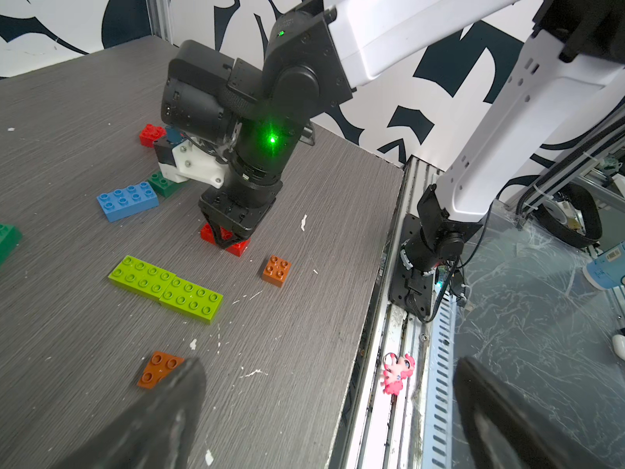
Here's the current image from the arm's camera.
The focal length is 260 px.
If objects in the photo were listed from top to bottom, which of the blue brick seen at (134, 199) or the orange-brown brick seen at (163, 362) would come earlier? the blue brick
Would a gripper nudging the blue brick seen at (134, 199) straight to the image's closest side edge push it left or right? left
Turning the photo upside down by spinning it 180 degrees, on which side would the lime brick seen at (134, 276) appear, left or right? right
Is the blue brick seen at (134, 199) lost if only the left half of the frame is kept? no
